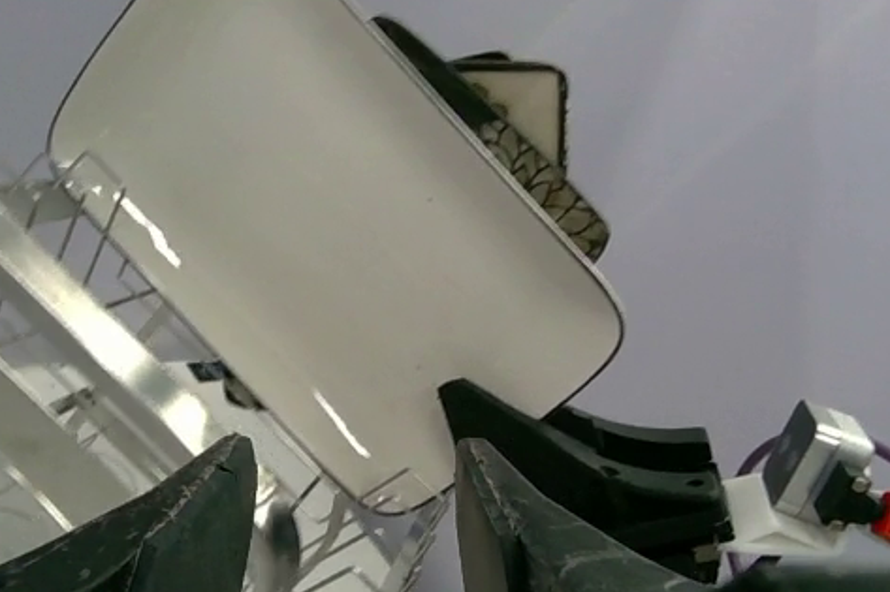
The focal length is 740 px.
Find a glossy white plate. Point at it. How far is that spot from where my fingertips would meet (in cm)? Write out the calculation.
Where the fingertips would meet: at (352, 453), depth: about 14.9 cm
Glossy white plate: at (345, 245), depth: about 33.5 cm
Forward = object depth - fingertip depth = 33.5 - 14.9 = 18.6 cm
Right of the fingertips: about -1.0 cm
Down from the fingertips: about -7.3 cm
Straight-line distance = sqrt(forward^2 + right^2 + down^2) = sqrt(18.6^2 + (-1.0)^2 + (-7.3)^2) = 20.0 cm
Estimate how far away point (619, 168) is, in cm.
84.2
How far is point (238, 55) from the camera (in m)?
0.324
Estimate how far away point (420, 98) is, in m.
0.309
